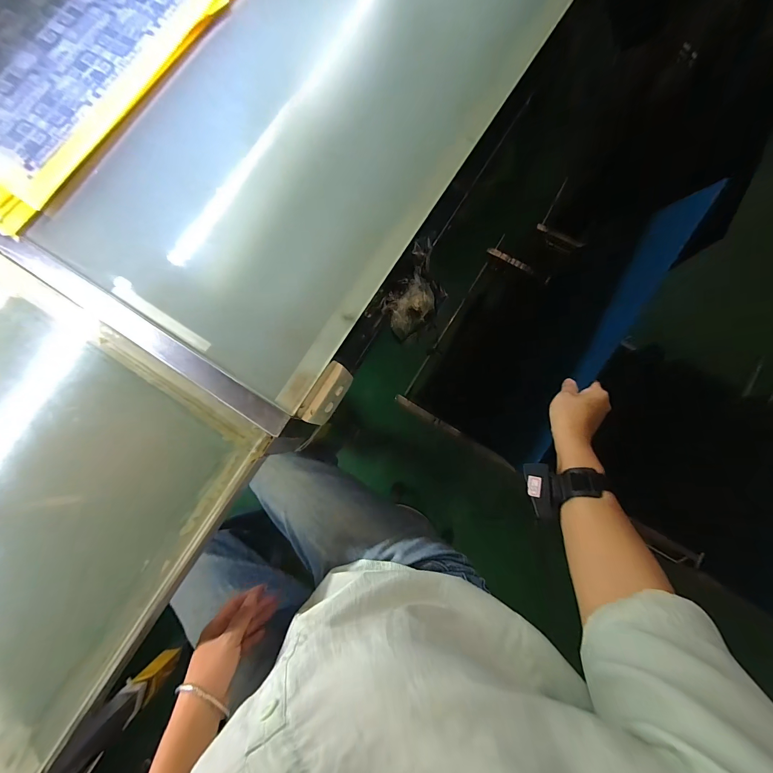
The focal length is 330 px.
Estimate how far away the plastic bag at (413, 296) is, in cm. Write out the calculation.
Edge pixels: (432, 246), (389, 326)
Real size: about 12.7 cm
Size in the image = sqrt((432 - 389)^2 + (326 - 246)^2) = 91 px
Distance from the camera = focal length * real size / size in the image = 330 * 12.7 / 91 = 46.1 cm
